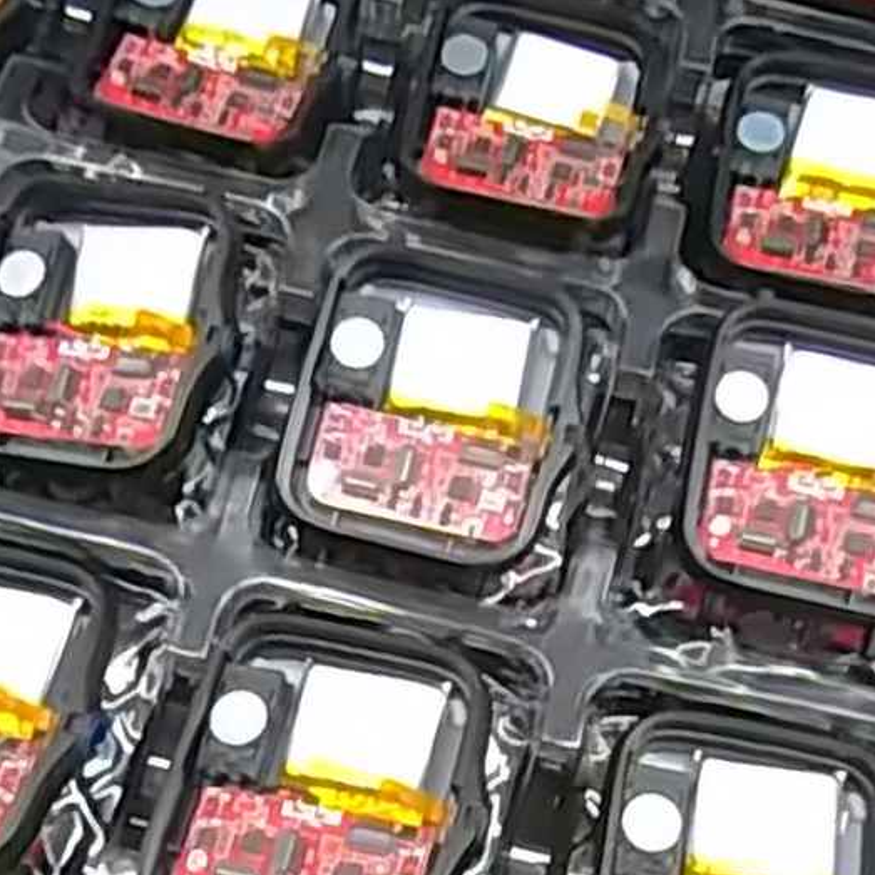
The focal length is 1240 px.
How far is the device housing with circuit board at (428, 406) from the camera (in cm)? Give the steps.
Edges: (466, 261), (391, 550)
Actual span ≈ 4.2 cm
Span in the image = √((466 − 391)² + (550 − 261)²) = 299 px
Depth = focal length × actual span / span in the image = 1240 × 4.2 / 299 = 17.4 cm
